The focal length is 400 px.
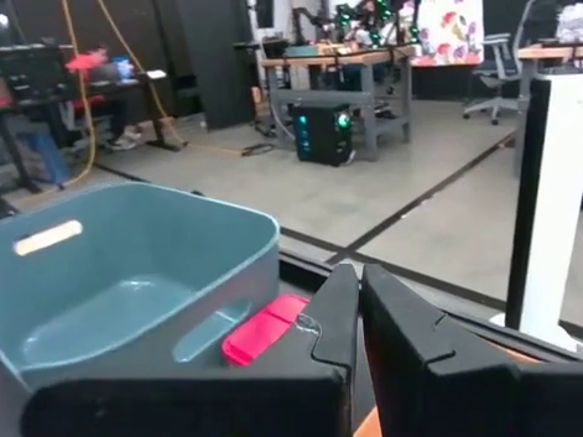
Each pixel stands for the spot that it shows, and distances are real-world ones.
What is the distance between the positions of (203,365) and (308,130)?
327.0 cm

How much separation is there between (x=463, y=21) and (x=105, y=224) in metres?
4.512

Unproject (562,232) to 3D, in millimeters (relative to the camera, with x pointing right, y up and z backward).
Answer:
(797, -40, -1108)

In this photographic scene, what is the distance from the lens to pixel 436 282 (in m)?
1.736

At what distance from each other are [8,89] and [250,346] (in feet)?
11.520

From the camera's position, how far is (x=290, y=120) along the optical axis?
393.3cm

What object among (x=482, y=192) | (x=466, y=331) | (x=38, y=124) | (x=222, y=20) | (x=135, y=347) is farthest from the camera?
(x=222, y=20)

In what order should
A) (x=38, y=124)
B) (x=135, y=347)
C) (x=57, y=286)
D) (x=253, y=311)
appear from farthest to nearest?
(x=38, y=124), (x=57, y=286), (x=253, y=311), (x=135, y=347)

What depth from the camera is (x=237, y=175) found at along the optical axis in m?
3.402

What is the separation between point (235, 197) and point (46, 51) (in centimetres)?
181.6

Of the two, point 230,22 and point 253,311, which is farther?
point 230,22

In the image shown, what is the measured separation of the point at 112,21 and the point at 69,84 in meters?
1.318

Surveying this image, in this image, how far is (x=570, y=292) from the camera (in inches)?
62.20

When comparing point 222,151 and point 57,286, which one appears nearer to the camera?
point 57,286

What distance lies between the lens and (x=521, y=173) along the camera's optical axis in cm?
110.5

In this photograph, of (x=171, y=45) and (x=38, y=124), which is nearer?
(x=38, y=124)

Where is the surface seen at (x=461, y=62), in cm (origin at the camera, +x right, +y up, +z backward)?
(182.8, 167.9, -414.6)

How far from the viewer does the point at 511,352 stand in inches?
11.93

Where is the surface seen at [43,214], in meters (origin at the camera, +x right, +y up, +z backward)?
(-0.245, 0.004, -0.421)

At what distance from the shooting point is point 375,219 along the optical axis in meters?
2.353

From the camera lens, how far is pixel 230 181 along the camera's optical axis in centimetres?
330.1

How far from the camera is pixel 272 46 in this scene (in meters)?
3.909

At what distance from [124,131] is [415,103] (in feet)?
11.138
